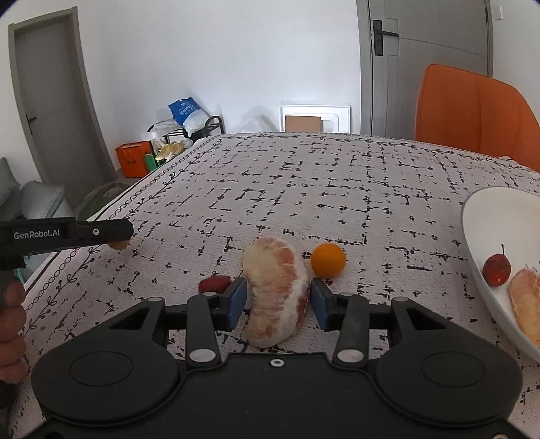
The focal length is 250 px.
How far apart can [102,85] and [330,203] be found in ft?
9.186

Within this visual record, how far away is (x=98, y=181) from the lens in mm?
2176

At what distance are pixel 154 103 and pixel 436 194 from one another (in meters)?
2.280

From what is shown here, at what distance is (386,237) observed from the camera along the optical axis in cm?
19.8

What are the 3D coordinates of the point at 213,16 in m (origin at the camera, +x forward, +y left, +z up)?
(1.280, 0.447, 1.440)

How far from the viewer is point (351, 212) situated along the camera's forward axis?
0.744ft

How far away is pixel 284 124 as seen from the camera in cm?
161.0

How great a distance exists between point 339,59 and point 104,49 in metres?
2.182

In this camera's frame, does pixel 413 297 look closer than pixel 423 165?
Yes

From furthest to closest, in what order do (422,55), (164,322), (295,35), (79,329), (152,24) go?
(152,24) > (295,35) > (422,55) > (79,329) > (164,322)

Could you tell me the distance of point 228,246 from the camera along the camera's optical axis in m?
0.210

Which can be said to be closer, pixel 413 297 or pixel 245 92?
pixel 413 297

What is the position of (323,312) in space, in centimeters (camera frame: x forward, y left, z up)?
(9.8, -1.9, -3.7)

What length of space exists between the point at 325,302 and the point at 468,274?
143mm

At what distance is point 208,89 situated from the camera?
1.659m

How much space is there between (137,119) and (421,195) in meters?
2.479

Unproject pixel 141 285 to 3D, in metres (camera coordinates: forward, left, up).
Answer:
(0.183, 0.112, -0.052)

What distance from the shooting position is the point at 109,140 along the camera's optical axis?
2.120 m

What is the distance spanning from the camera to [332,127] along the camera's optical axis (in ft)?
5.071

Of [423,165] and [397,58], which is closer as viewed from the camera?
[423,165]

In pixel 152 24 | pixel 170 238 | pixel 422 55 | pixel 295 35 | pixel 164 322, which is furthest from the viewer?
pixel 152 24

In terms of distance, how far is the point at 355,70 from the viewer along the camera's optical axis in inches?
50.82

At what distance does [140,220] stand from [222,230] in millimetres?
111
